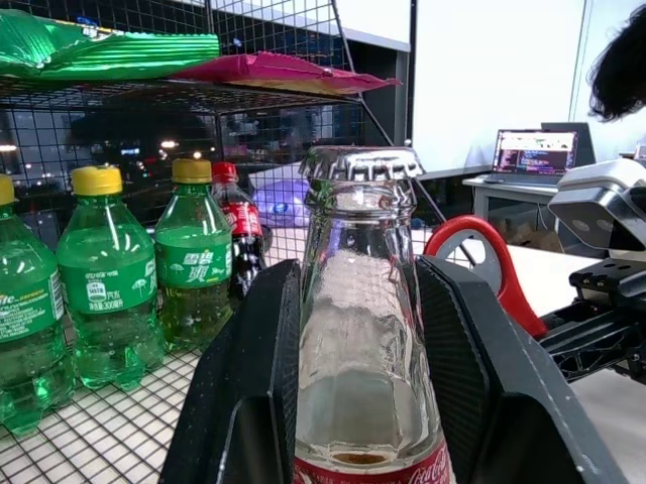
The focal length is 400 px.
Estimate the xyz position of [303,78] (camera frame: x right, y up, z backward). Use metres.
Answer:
(-0.012, 0.100, -0.237)

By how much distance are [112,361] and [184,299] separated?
68 mm

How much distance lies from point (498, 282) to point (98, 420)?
265 mm

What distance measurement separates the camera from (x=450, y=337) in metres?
0.07

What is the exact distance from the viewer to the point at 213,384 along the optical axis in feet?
0.20

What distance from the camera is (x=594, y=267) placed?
22.2cm

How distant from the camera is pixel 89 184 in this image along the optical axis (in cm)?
25.4

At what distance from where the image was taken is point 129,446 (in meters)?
0.24

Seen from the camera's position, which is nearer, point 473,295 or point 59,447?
point 473,295

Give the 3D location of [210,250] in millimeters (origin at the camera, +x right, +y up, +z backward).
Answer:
(-90, -4, -318)

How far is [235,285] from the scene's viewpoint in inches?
15.39

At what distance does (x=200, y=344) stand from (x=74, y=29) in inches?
10.03

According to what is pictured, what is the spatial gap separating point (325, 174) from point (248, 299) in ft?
0.11

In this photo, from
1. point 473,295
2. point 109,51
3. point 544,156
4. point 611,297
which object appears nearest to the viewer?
point 473,295

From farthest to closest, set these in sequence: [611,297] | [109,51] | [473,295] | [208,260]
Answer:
1. [208,260]
2. [611,297]
3. [109,51]
4. [473,295]

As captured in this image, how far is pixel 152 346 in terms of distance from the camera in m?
0.30

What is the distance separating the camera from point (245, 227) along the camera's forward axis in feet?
1.31

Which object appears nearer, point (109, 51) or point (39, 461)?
point (109, 51)

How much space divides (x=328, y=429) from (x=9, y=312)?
0.745 feet

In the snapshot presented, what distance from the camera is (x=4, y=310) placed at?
8.87 inches

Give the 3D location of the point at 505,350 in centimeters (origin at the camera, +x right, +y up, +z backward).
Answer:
(2.9, -1.7, -6.3)

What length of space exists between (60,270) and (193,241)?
91 mm

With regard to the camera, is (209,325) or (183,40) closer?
(183,40)
